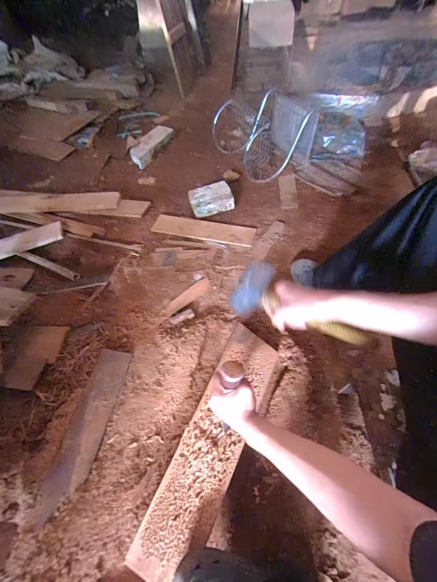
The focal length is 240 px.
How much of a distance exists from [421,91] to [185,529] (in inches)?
89.39

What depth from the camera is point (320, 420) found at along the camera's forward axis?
0.56 metres

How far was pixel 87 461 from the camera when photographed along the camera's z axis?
20.89 inches

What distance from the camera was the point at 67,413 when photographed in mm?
577

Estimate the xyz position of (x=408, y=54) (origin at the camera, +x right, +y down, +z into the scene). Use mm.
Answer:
(1066, -1330, 1356)

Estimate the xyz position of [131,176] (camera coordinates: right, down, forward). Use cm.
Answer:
(-44.9, -59.0, 124.7)

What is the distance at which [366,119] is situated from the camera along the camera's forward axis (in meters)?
1.39

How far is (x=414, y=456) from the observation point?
40.8 cm

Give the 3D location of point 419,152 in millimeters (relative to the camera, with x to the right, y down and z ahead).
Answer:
(1015, -700, 1221)

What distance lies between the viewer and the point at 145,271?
0.87m

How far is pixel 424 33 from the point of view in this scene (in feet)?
4.54

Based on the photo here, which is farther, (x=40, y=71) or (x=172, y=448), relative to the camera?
(x=40, y=71)

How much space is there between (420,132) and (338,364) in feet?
5.70

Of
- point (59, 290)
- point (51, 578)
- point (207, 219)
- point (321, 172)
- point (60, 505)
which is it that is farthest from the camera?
point (321, 172)

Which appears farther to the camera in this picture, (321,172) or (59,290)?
(321,172)

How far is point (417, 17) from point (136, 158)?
5.790 ft

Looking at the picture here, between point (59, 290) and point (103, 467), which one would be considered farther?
point (59, 290)

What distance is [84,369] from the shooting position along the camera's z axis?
0.65m

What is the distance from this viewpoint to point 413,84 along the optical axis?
1.40 m

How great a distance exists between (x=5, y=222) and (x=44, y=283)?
0.49 metres

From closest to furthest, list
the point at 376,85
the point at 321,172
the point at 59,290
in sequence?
the point at 59,290, the point at 321,172, the point at 376,85

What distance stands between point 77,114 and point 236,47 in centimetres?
111.4

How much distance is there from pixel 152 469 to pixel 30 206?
1.16m
